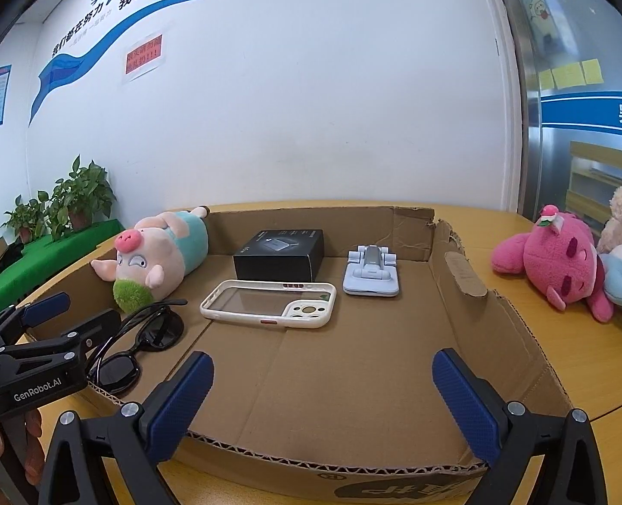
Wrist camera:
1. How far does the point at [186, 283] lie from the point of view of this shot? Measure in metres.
It's 0.355 m away.
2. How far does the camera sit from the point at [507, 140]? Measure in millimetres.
Estimated at 664 mm.
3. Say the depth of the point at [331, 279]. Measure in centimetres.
34.4 cm or so.
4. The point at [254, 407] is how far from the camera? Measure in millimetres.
167 mm.
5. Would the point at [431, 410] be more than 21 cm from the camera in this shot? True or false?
false
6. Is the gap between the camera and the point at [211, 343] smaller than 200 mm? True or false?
false
